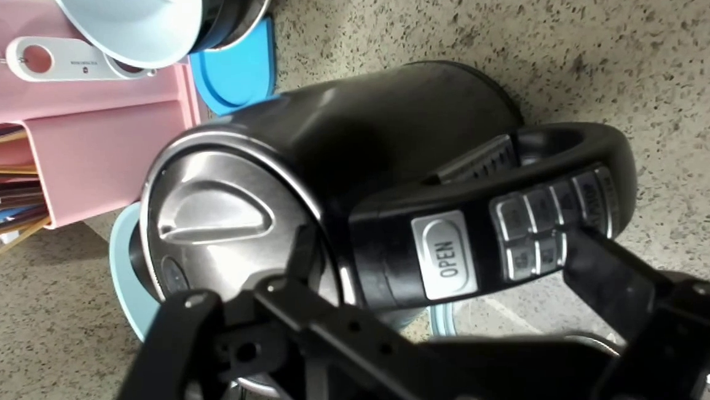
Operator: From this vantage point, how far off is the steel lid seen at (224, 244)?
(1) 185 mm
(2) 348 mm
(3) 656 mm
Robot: (1) 185 mm
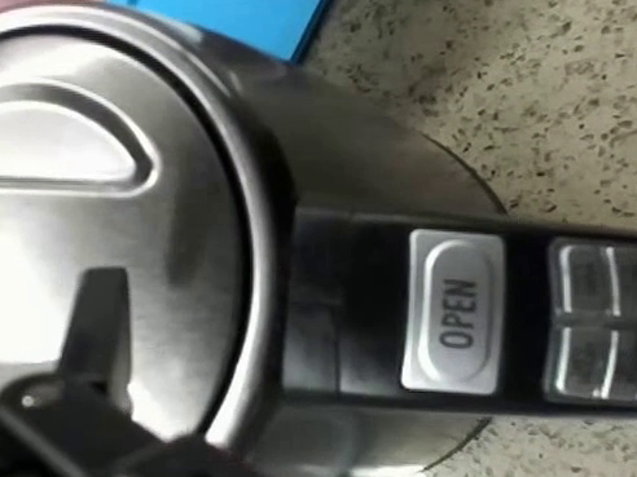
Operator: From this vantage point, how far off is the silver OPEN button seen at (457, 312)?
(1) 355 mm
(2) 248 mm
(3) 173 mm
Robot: (3) 173 mm
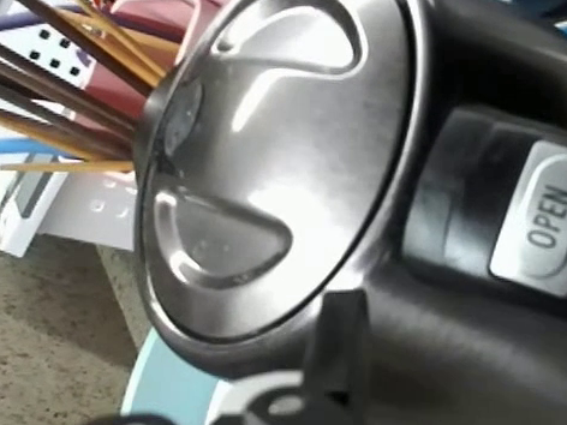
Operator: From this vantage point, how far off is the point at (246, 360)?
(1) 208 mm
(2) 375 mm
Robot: (1) 208 mm
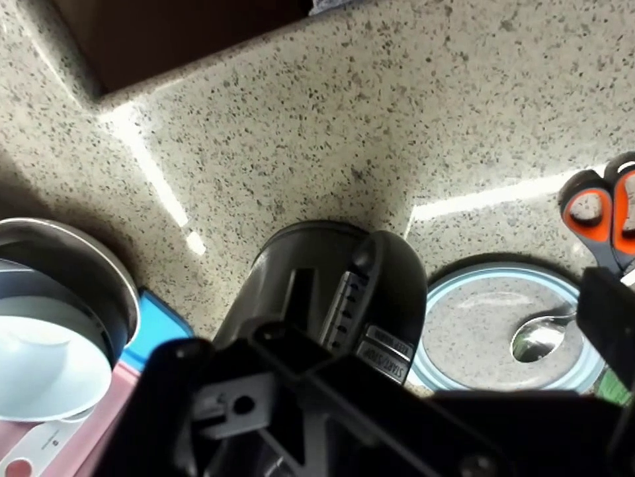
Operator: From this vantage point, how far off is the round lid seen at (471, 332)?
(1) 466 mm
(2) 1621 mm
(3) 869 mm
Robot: (1) 466 mm
